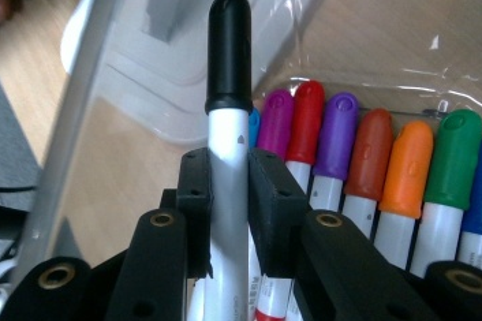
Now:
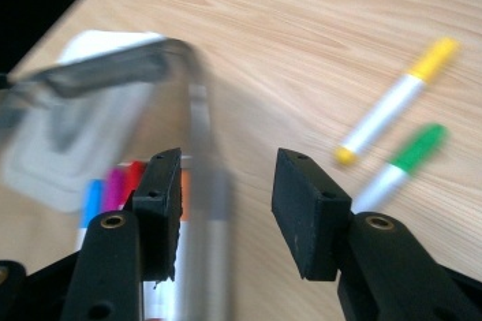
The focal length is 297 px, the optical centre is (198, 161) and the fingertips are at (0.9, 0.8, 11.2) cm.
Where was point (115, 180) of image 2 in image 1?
[277, 113]
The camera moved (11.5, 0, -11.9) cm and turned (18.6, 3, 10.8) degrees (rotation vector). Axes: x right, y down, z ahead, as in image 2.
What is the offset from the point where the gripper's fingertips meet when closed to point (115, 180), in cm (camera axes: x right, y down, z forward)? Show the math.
In image 1: (277, 113)
Lens distortion: small
With the camera's turn undone = (277, 113) rotated by (-18.6, -3, -10.8) degrees = (259, 197)
Parallax in x = 259 − 115 = 144 px
Pixels from centre = 259 − 198 = 61 px
Depth = (focal length × move right − pixels from centre × move ahead) / parallax = (297 × 11.5 − 61 × (-11.9)) / 144 = (3415.5 − (-725.9)) / 144 = 4141.4 / 144 = 28.8 cm
Right of the camera = (x − centre x) × depth / focal length = (115 − 198) × 28.8 / 297 = -8.0 cm
Down from the camera = (y − centre y) × depth / focal length = (180 − 161) × 28.8 / 297 = 1.8 cm
From the fingertips = (right, down, depth) − fingertips = (-8.0, 1.8, 28.8) − (0.9, 0.8, 11.2) = (-8.9, 1.0, 17.6) cm
Is that point where the fingertips would close? no
